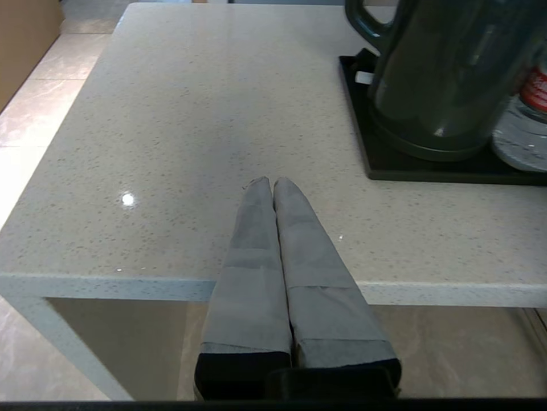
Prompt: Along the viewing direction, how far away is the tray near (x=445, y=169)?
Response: Somewhere near 41.2 cm.

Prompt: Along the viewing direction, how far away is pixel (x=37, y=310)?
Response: Somewhere near 34.6 cm.

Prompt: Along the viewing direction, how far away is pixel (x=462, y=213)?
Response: Somewhere near 38.2 cm.

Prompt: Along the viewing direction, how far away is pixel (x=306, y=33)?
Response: Somewhere near 62.5 cm.

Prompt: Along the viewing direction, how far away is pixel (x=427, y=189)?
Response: Somewhere near 40.1 cm.

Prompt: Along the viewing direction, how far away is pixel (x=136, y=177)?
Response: Somewhere near 38.1 cm.

